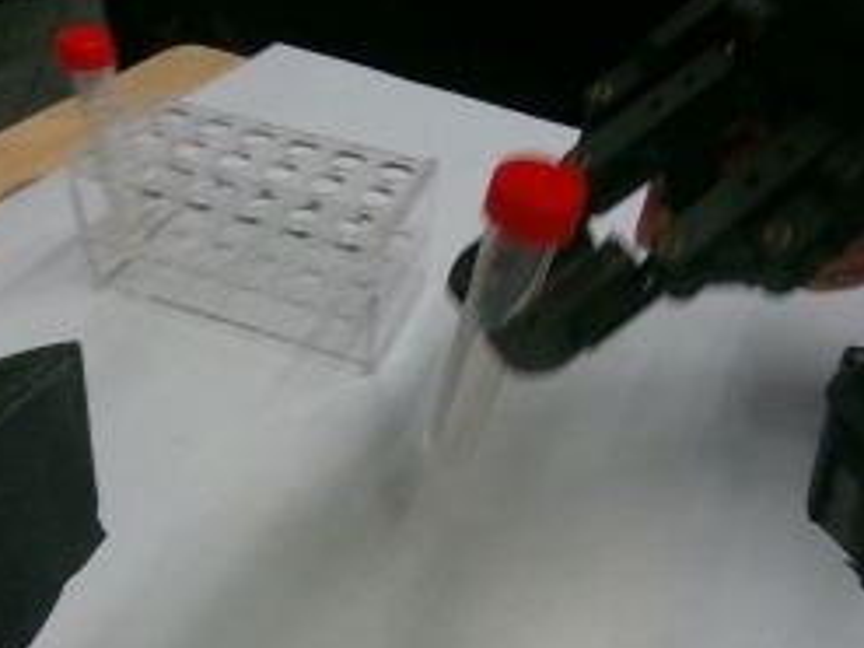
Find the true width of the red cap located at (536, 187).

1.9 centimetres.

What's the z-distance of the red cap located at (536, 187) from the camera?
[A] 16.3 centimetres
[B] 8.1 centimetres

A

